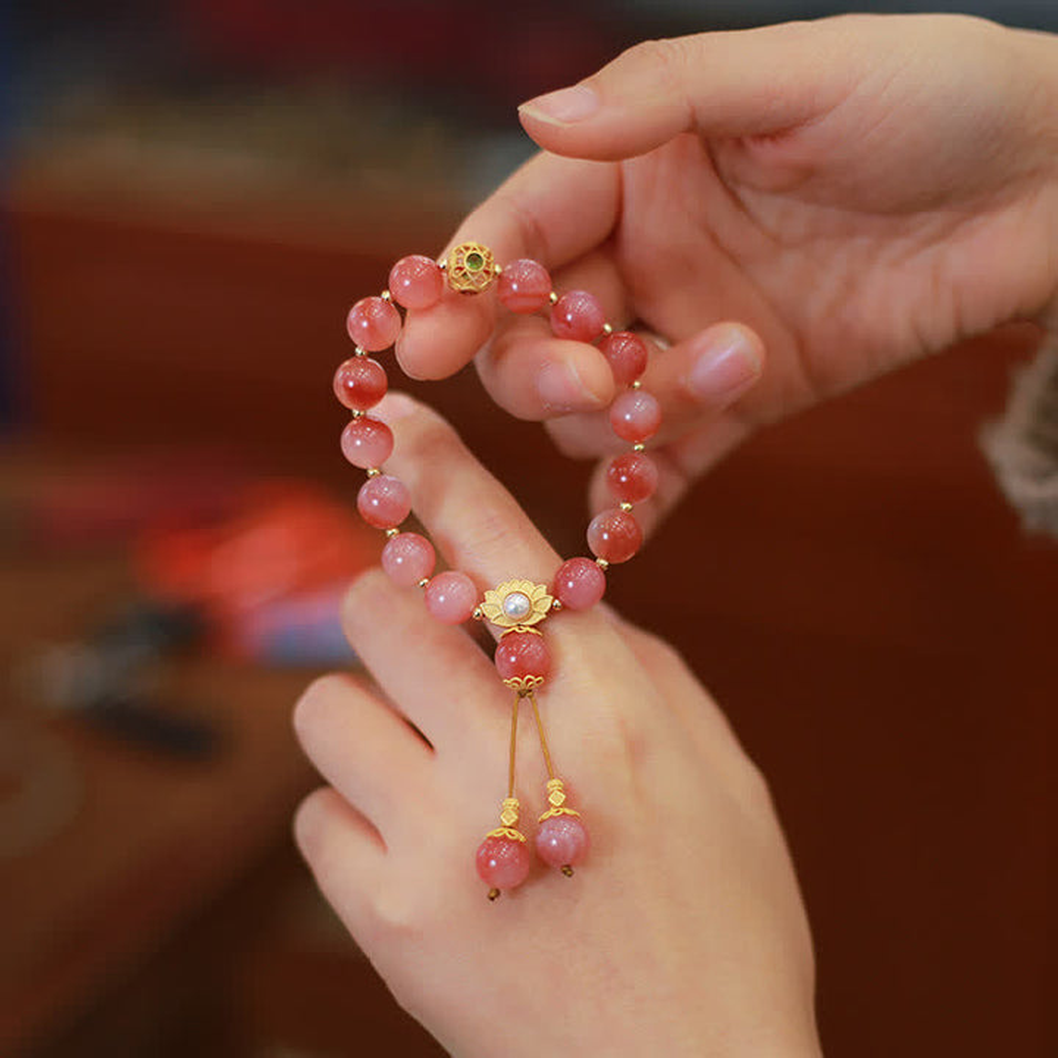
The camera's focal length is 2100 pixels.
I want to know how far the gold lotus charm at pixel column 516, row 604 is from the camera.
Roughly 16.2 in from the viewpoint.
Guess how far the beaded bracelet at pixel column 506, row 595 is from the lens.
Around 16.3 in.
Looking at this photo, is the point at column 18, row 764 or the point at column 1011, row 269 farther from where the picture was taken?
The point at column 18, row 764, by depth.
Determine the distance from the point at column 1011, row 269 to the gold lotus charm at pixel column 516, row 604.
5.5 in
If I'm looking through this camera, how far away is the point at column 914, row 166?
17.4 in from the camera.
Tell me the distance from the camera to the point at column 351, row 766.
Around 16.6 in.
